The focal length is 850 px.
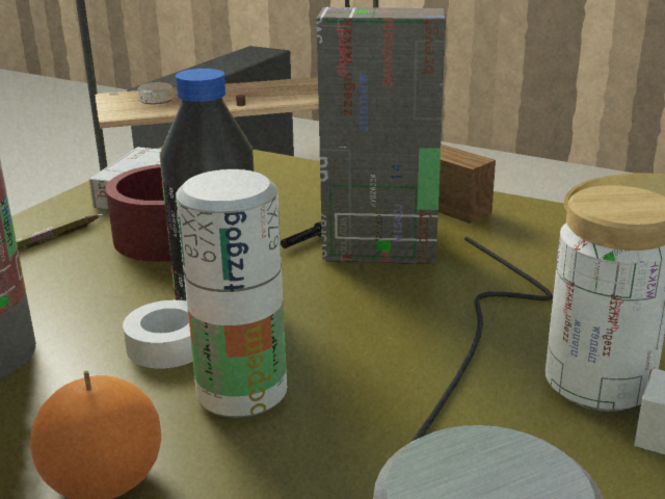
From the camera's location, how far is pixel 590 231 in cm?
44.4

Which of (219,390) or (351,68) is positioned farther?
(351,68)

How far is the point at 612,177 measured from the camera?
69.1 cm

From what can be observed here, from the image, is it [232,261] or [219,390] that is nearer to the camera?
[232,261]

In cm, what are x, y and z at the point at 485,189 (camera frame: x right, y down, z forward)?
(13.1, -5.1, 72.8)

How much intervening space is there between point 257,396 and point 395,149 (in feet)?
0.75

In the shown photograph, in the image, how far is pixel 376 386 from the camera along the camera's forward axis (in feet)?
1.68

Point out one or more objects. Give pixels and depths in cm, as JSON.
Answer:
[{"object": "block", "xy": [466, 184], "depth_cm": 71.6}, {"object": "can", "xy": [234, 290], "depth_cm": 44.7}]

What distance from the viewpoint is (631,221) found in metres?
0.44

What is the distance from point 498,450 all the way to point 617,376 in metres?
0.21

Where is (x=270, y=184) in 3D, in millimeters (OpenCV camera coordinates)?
(-32, -34, 450)

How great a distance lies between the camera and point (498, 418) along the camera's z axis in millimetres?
482

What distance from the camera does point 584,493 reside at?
268 millimetres

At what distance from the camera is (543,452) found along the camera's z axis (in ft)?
0.94

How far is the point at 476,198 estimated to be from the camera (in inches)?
28.41

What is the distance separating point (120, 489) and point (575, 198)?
11.05 inches

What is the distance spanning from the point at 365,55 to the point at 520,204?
0.798 feet
